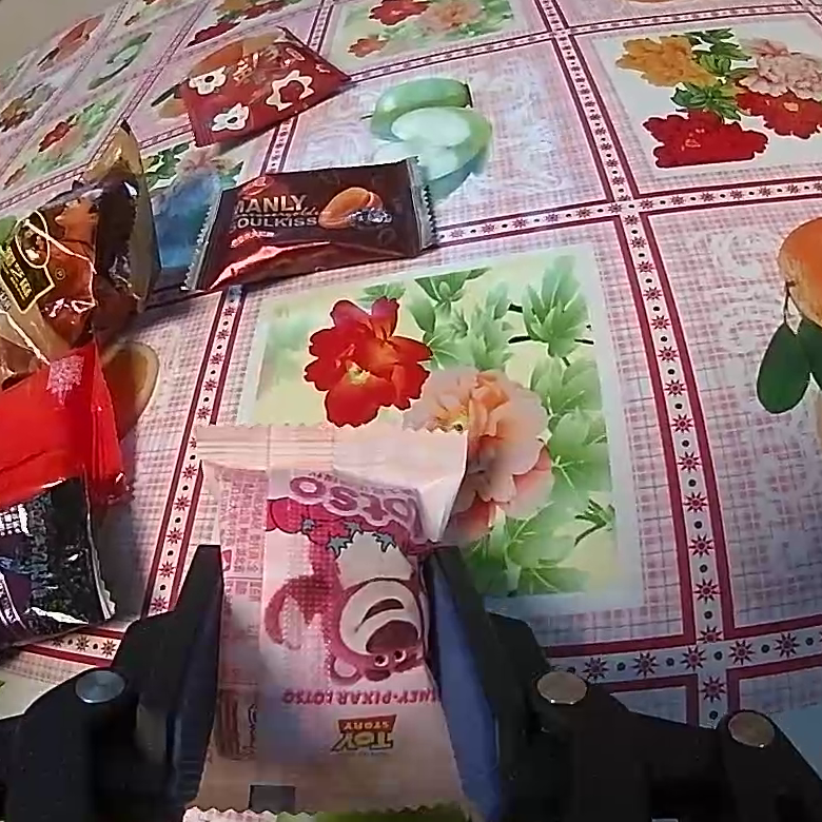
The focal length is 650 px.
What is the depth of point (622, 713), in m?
0.067
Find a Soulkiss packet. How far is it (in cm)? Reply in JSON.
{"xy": [317, 227], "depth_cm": 19.4}
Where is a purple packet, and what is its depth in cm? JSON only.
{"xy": [33, 564], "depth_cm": 15.3}
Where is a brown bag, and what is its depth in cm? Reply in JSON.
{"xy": [75, 269], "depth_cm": 19.7}
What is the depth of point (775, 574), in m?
0.098
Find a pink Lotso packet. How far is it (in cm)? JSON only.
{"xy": [344, 595], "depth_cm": 10.3}
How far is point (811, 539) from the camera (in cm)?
9.8
